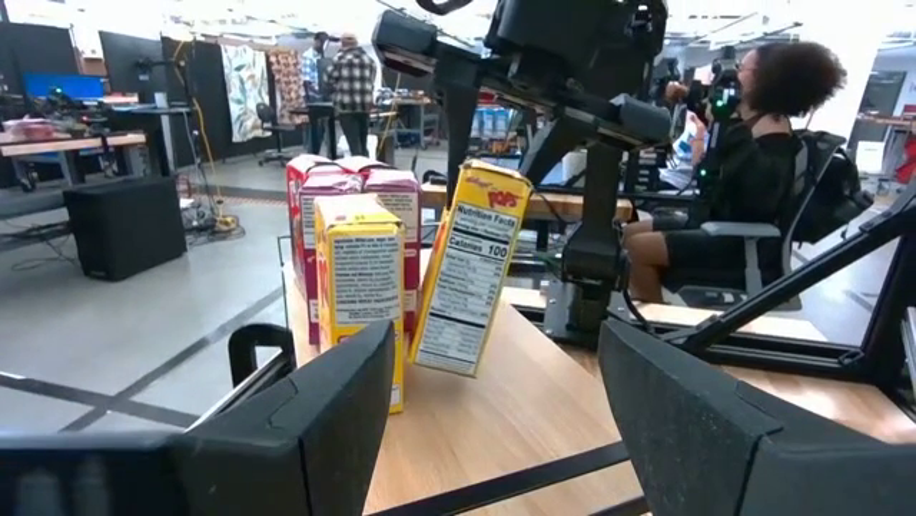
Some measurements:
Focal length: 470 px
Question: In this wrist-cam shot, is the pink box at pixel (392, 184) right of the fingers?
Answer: no

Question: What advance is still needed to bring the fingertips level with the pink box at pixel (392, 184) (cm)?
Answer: 24.6cm

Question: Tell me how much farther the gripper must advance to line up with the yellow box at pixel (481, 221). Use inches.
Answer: 6.6in

